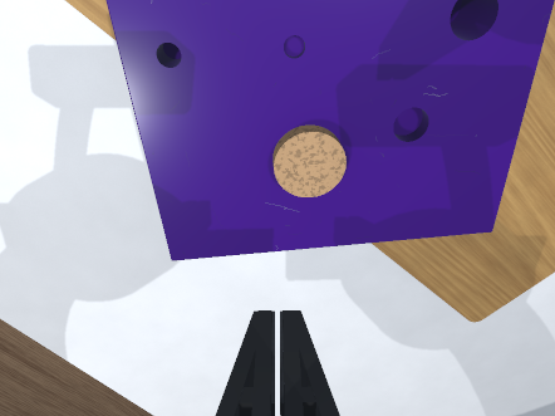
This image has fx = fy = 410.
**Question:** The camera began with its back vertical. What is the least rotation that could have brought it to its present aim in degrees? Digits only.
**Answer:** 58

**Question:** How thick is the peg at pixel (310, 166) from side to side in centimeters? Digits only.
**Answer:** 3.1

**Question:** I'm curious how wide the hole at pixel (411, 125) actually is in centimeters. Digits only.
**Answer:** 1.6

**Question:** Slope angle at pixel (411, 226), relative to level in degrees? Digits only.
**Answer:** 0

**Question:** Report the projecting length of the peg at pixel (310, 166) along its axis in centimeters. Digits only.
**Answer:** 0.8

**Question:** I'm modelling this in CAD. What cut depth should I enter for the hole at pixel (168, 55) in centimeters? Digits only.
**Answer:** 1.5

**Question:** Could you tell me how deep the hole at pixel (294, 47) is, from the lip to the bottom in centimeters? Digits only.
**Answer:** 0.4

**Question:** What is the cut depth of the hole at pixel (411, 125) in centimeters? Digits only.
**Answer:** 0.7

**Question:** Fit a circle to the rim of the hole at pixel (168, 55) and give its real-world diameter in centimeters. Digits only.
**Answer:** 0.9

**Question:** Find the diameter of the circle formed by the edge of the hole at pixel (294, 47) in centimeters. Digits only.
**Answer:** 0.8

